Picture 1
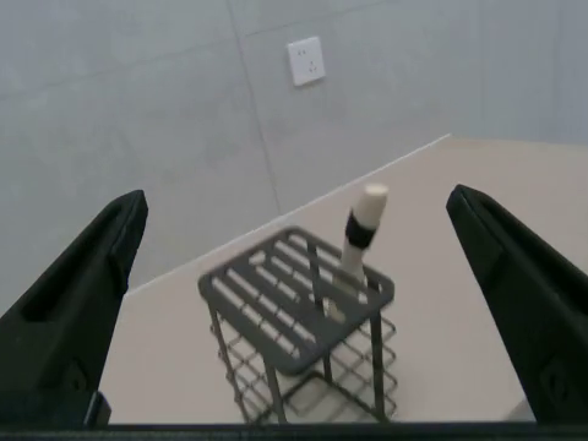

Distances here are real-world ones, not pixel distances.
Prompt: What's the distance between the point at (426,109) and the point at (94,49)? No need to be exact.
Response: 86cm

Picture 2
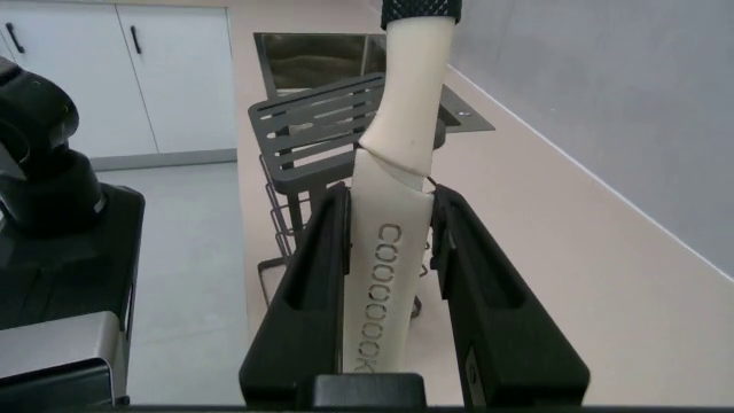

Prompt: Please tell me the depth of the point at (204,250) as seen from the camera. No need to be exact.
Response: 139cm

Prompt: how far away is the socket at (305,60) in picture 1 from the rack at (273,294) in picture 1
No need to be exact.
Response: 68cm

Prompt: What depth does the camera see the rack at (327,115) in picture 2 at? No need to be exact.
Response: 27cm

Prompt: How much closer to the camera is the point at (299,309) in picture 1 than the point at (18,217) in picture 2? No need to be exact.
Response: 8cm

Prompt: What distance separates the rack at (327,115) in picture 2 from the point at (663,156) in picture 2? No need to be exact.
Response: 53cm

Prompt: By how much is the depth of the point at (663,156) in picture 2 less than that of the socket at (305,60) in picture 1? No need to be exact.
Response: 33cm

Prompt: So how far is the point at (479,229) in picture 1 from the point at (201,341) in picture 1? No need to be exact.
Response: 54cm

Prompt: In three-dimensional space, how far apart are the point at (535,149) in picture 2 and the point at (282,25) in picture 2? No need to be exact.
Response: 90cm

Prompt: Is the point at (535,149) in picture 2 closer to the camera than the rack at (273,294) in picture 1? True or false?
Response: False

